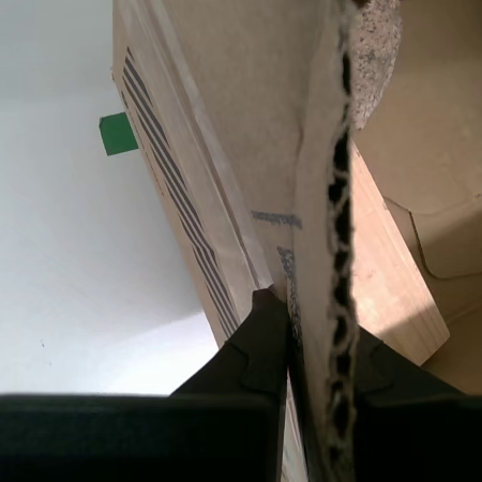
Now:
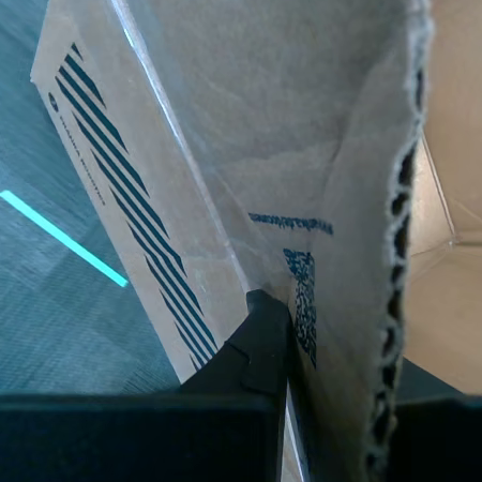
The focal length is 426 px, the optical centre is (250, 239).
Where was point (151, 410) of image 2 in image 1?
on the gripper
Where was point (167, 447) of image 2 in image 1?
on the gripper
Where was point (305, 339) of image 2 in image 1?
on the gripper
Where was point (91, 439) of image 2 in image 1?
on the gripper
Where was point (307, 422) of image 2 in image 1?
on the gripper
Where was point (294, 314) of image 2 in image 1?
on the gripper
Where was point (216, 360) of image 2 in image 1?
on the gripper
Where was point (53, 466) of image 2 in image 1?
on the gripper
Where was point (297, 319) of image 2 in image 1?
on the gripper
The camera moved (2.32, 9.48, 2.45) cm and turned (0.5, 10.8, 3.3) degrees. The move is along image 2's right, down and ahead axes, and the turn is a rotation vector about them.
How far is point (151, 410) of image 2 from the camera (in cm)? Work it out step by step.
Same point in image 1: it moves with the camera, so can't triangulate
Estimated depth ≈ 3.4 cm
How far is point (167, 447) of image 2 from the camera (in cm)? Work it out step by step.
Same point in image 1: it moves with the camera, so can't triangulate
Estimated depth ≈ 3.5 cm
